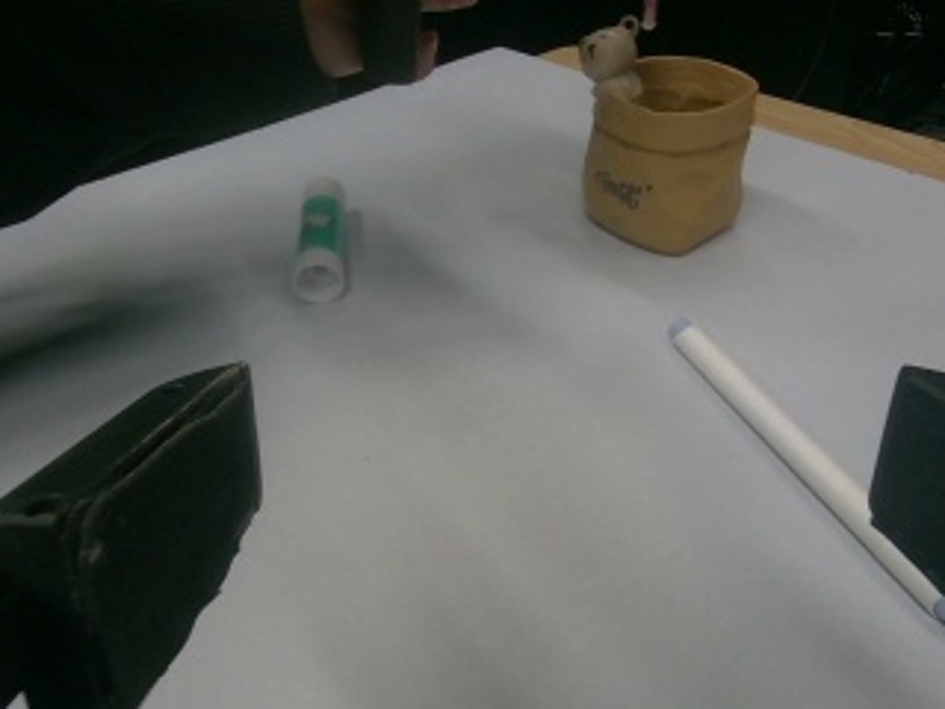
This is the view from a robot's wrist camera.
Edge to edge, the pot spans 7.6 cm.
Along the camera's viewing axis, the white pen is 22.2 cm out.
